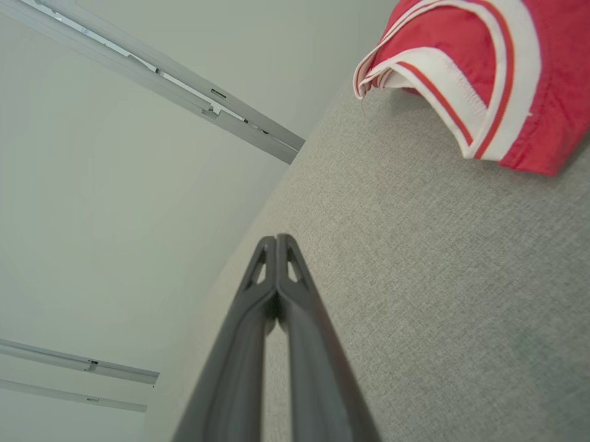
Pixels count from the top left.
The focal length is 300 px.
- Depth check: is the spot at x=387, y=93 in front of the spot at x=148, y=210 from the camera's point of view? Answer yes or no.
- yes
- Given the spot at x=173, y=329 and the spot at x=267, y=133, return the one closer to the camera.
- the spot at x=267, y=133
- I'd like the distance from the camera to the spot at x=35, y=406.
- approx. 0.854 m
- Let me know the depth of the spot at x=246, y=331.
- approx. 0.068 m
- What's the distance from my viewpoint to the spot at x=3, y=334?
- approx. 0.872 m
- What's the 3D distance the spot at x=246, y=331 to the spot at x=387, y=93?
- approx. 0.291 m
